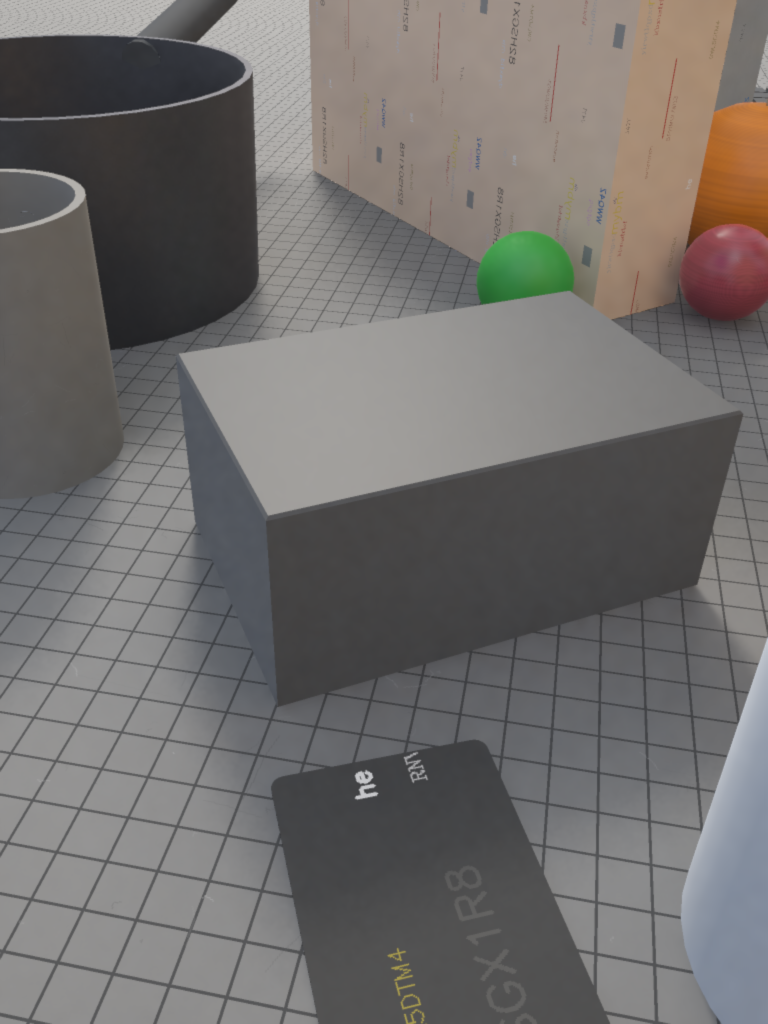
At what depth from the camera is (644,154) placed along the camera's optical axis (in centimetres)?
40.6

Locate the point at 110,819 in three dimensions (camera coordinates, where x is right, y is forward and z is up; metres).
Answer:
(-0.063, 0.222, -0.070)

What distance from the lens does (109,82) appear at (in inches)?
19.68

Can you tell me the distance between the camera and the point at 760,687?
0.542 ft

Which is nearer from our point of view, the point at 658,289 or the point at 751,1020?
the point at 751,1020

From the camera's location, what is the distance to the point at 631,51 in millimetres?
376

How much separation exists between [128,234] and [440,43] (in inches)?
7.72

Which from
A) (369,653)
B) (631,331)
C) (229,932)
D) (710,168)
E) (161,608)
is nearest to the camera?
(229,932)

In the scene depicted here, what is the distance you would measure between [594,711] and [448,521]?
64mm

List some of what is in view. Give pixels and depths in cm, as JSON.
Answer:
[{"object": "box", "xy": [445, 483], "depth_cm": 23.0}, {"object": "mug", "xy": [51, 341], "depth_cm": 30.1}]

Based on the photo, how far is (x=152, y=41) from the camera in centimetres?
48.5

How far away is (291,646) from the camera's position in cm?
24.0

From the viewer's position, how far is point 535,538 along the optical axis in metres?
0.253

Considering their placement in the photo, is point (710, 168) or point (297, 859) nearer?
point (297, 859)

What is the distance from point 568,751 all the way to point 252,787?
78mm

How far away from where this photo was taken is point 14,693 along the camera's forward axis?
9.96 inches

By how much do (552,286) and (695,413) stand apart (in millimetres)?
170

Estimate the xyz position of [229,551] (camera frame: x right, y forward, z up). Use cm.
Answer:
(-4.2, 26.6, -1.1)
